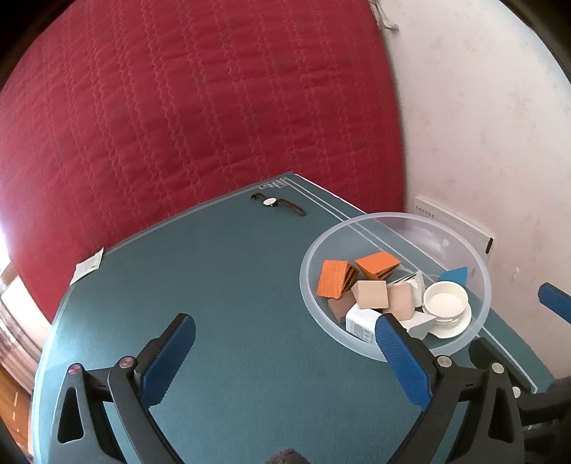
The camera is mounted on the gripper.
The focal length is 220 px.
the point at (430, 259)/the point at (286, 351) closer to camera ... The point at (286, 351).
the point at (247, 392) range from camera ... 18 centimetres.
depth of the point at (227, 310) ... 27 centimetres.
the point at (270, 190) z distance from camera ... 55 centimetres.
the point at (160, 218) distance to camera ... 58 centimetres.
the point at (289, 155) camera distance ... 62 centimetres.
